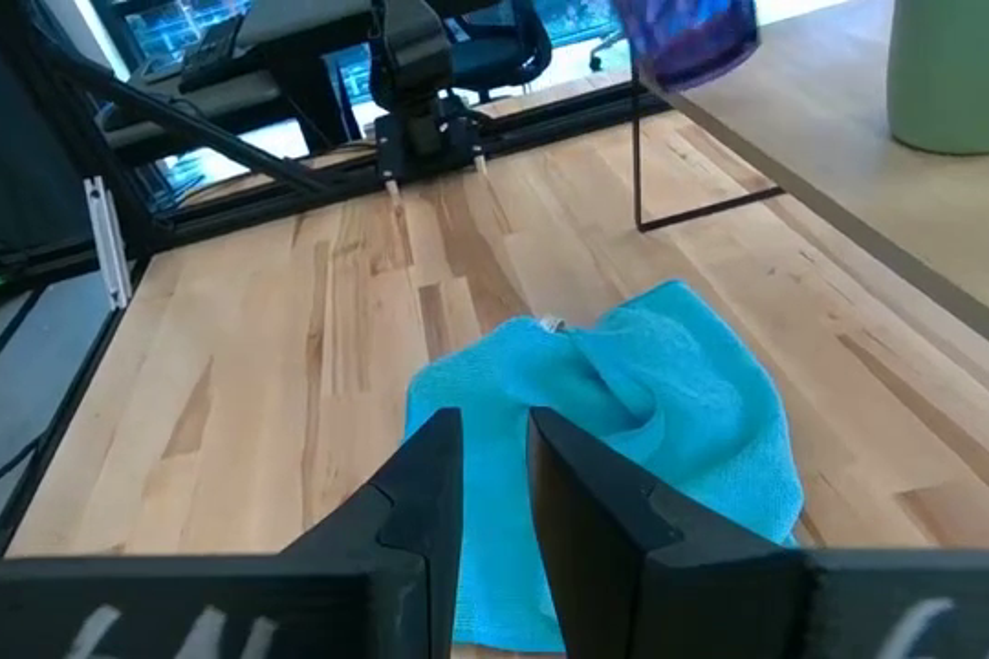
Input: How far does the light blue cloth located at (656, 381) sit to either side of the jaws in centimeters?
Output: right 10.6 cm
Input: How far must I push the gripper forward so the fingertips line up with the light blue cloth located at (656, 381) in centimeters?
Output: 20.2 cm
